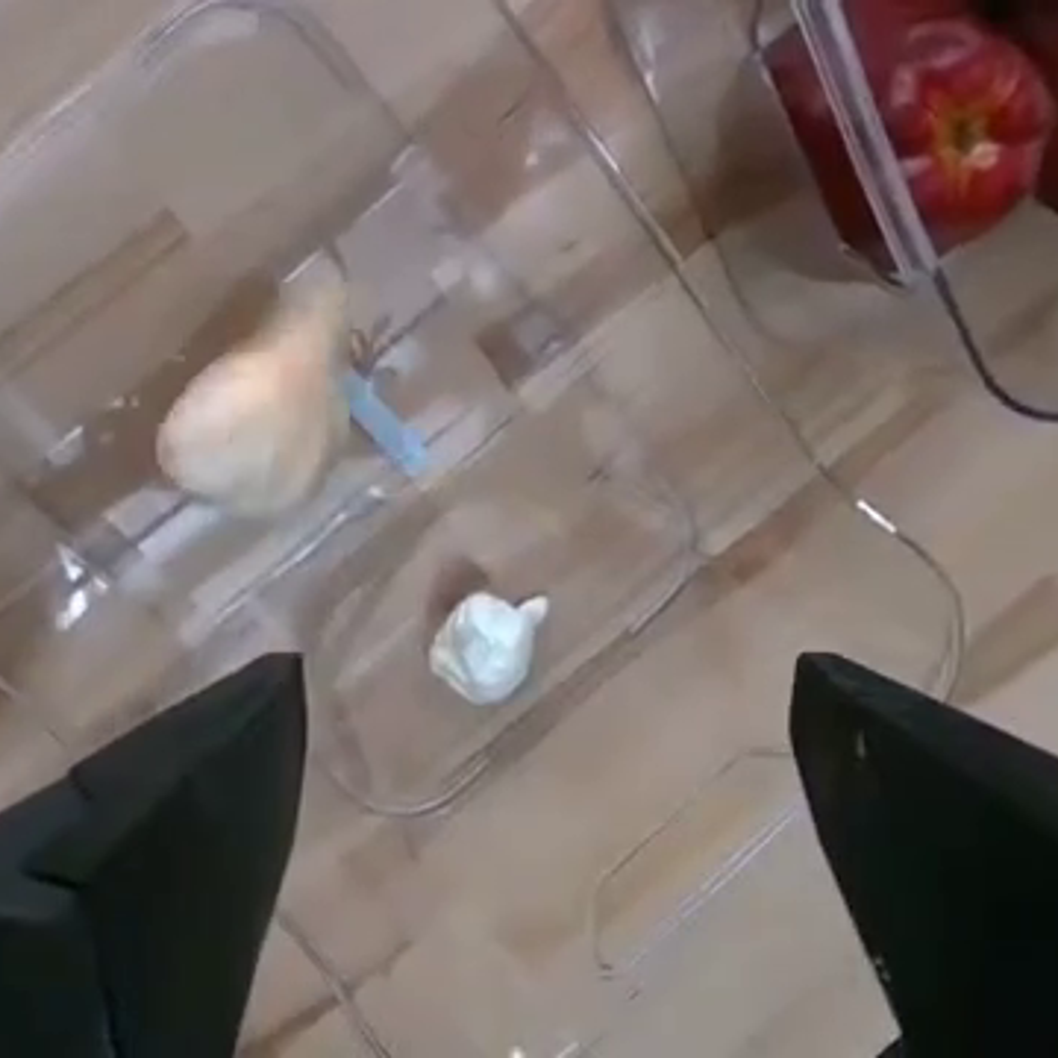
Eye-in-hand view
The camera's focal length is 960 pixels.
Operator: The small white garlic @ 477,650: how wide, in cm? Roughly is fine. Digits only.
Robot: 3
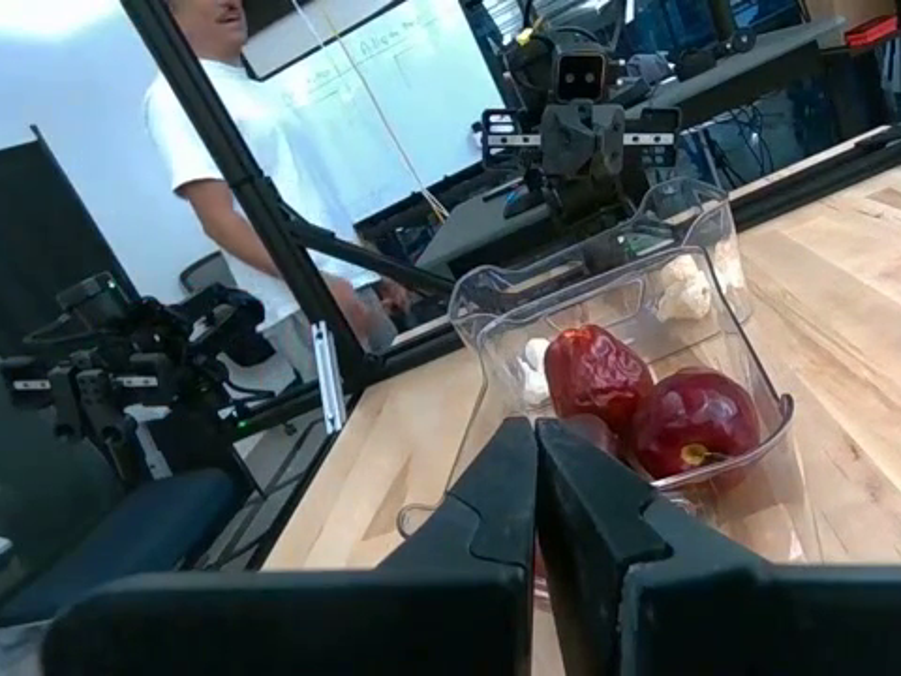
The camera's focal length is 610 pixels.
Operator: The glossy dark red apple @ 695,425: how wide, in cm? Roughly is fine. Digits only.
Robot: 7
